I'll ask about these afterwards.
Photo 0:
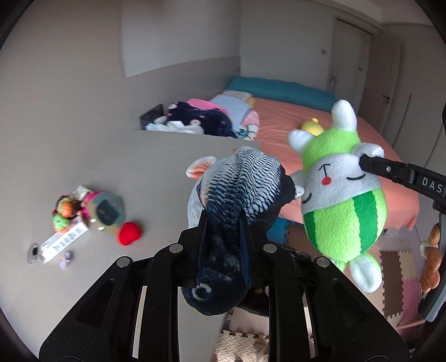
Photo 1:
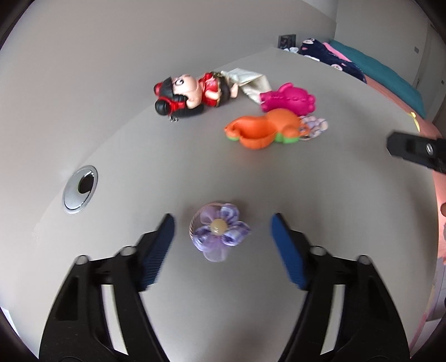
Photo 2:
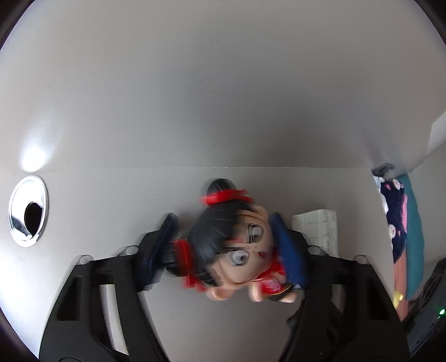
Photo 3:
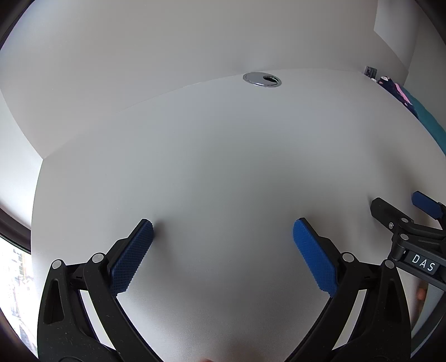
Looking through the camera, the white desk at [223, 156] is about 6.4 inches away.
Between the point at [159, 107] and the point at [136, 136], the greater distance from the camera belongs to the point at [159, 107].
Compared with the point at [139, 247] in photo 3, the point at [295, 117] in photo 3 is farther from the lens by 4.2 inches.
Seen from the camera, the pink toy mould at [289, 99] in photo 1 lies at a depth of 6.5 inches.
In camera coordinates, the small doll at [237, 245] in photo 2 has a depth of 3.3 inches.
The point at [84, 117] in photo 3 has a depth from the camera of 7.5 inches.
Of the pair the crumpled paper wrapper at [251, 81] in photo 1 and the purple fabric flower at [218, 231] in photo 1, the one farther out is the crumpled paper wrapper.
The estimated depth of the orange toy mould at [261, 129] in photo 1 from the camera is 6.0 inches.
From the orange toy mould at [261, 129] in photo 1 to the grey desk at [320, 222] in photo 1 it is 3.8 inches.
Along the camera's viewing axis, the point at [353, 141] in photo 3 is 7.0 inches out.
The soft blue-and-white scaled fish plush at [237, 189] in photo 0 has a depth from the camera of 4.7 inches.
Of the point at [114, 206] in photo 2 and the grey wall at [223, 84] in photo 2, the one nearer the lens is the grey wall at [223, 84] in photo 2.
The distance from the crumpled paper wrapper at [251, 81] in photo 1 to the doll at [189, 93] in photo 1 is 3.2 inches.
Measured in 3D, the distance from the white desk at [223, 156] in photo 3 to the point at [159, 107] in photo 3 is 5.2 inches.
